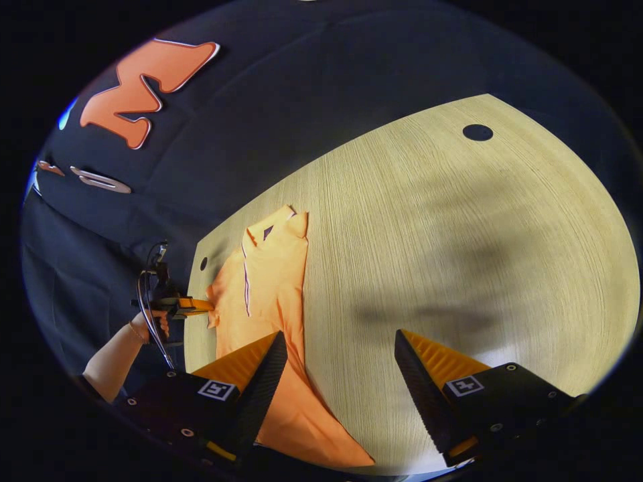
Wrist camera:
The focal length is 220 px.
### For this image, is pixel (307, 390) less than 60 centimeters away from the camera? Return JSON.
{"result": true}

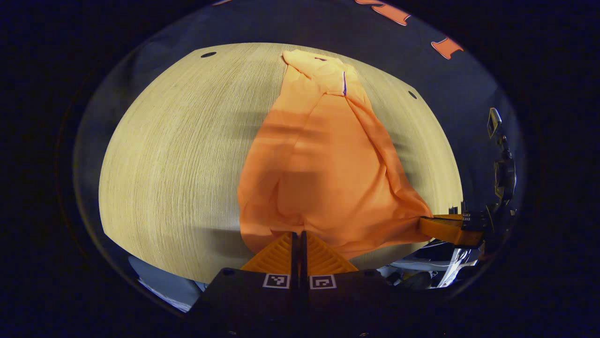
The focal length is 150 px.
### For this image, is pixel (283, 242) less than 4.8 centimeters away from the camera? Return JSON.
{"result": false}

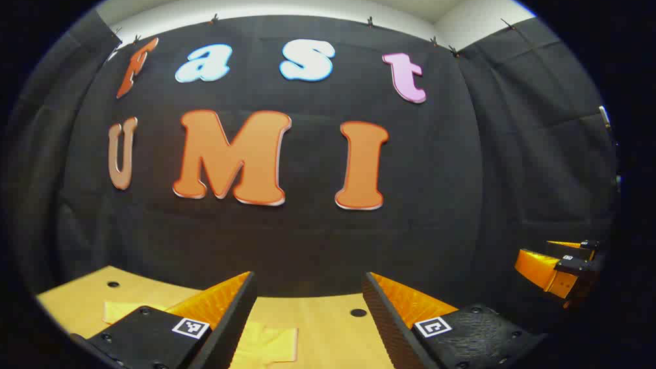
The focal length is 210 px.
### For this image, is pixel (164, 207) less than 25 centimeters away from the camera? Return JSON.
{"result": false}

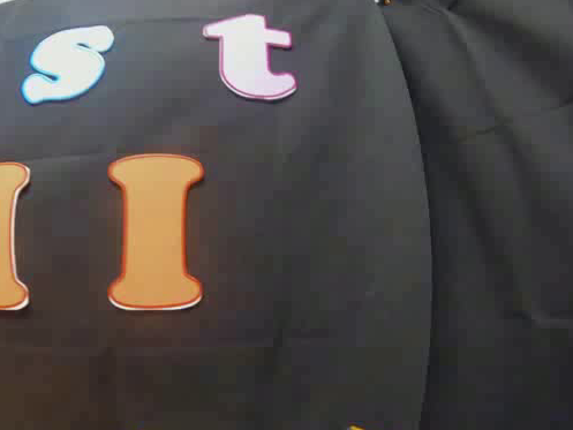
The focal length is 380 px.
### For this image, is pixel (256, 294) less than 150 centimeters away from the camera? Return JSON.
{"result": true}

